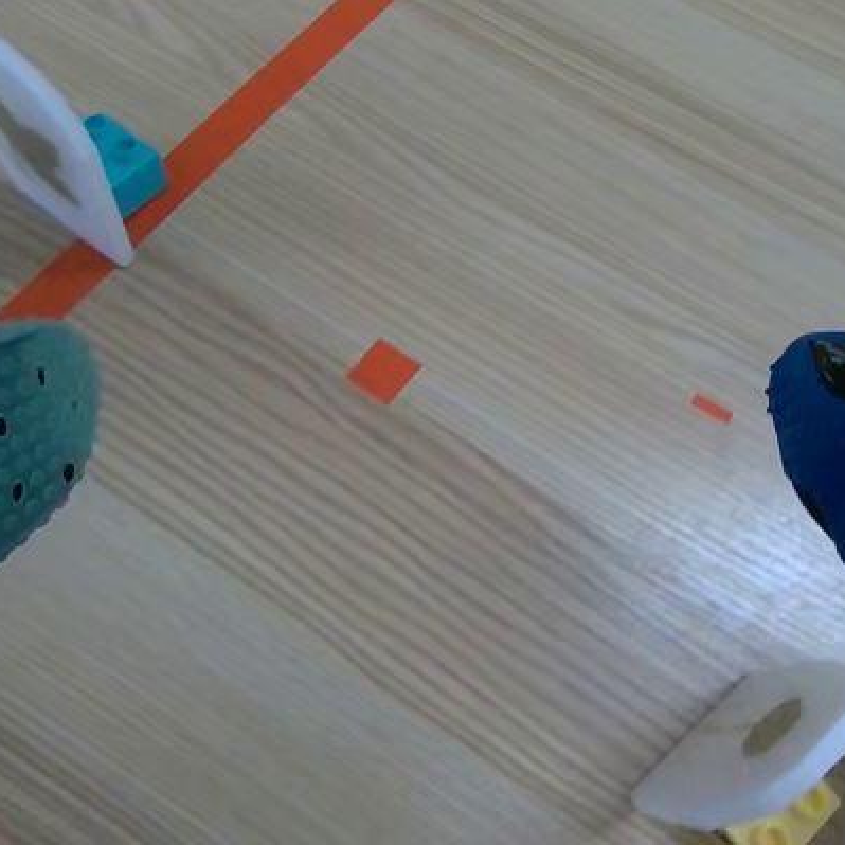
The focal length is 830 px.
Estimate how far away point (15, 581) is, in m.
0.255
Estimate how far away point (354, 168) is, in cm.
33.6
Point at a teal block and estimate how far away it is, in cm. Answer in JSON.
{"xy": [136, 176], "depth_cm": 30.4}
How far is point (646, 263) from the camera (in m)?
0.332
